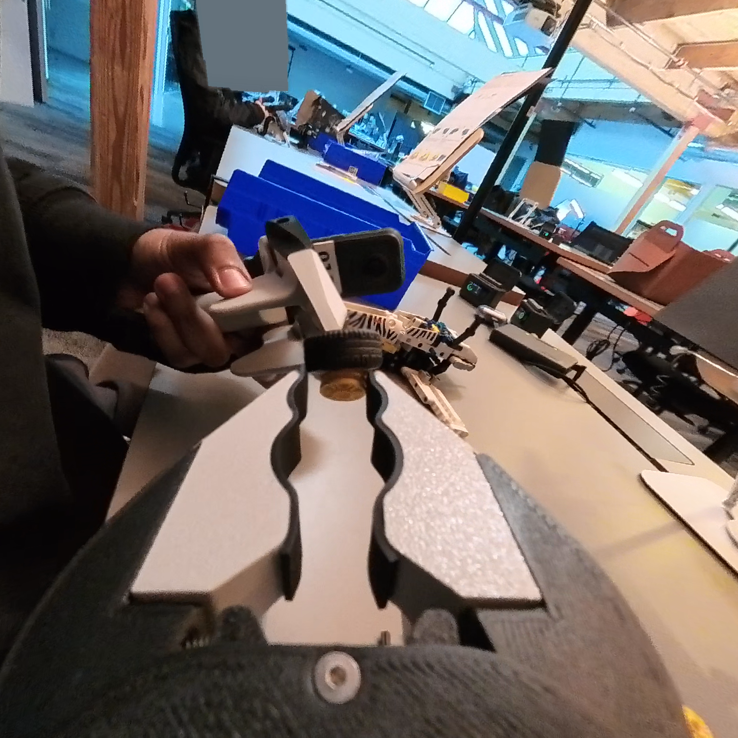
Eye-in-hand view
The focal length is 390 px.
What's the spatial distance between the spot at pixel (733, 666) and the spot at pixel (122, 12) in cm?
=> Straight line: 212.3 cm.
If you stretched a string from the spot at pixel (564, 520) straight to the spot at pixel (102, 119), how long would it be in cm?
=> 201.2 cm
At what distance from the camera does the spot at pixel (733, 666) appear in cm?
=> Maybe 27.1 cm.
Distance of the spot at pixel (564, 520) from the lens in cm?
=> Roughly 33.7 cm.
